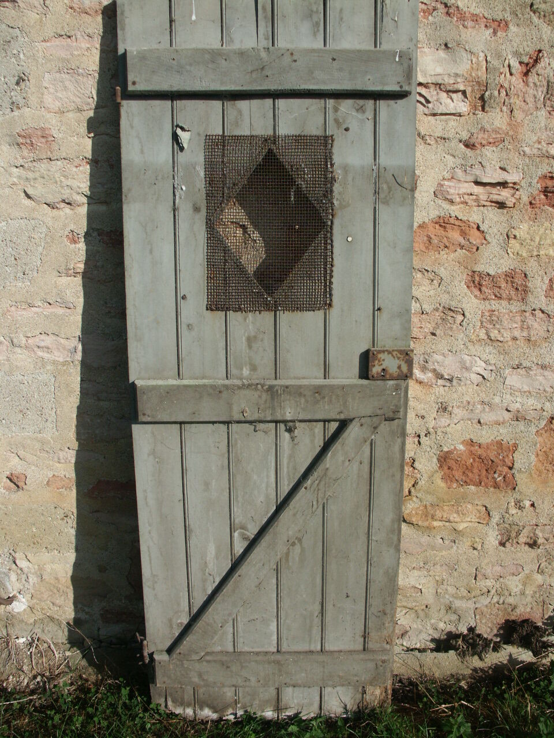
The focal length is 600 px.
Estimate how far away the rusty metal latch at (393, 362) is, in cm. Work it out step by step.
Edges: (368, 364), (413, 364)
True span ≈ 12.2 cm
Apparent span = 413 - 368 = 45 px
Depth = focal length * true span / apparent span = 600 * 12.2 / 45 = 162.7 cm
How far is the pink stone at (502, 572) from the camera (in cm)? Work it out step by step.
Edges: (474, 577), (523, 569)
True span ≈ 16.6 cm
Apparent span = sqrt((523 - 474)^2 + (577 - 569)^2) = 50 px
Depth = focal length * true span / apparent span = 600 * 16.6 / 50 = 199.2 cm
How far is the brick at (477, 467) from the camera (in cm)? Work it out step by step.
Edges: (438, 462), (513, 464)
True span ≈ 24.1 cm
Apparent span = sqrt((513 - 438)^2 + (464 - 462)^2) = 75 px
Depth = focal length * true span / apparent span = 600 * 24.1 / 75 = 192.8 cm
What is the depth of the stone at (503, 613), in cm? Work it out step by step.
Edges: (475, 624), (543, 604)
True span ≈ 24.4 cm
Apparent span = sqrt((543 - 475)^2 + (624 - 604)^2) = 71 px
Depth = focal length * true span / apparent span = 600 * 24.4 / 71 = 206.2 cm
